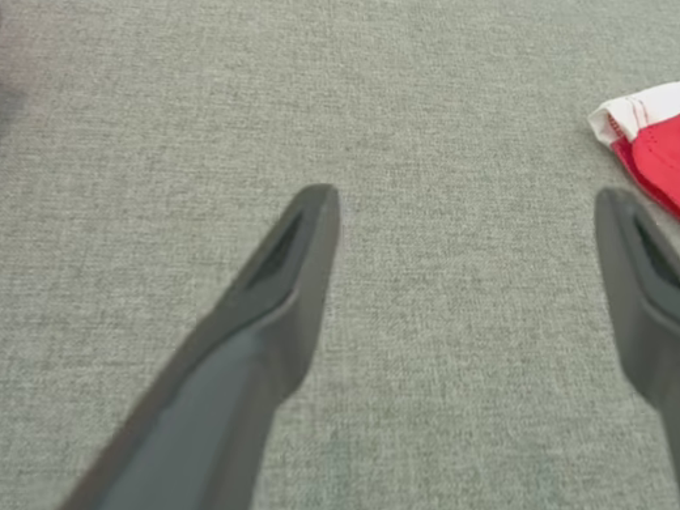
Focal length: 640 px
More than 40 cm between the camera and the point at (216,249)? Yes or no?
No
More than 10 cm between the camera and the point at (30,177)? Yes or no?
Yes
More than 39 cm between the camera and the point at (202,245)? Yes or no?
No
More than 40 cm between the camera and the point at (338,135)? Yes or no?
No
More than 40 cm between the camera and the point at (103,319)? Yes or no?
No
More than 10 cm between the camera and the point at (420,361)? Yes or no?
Yes
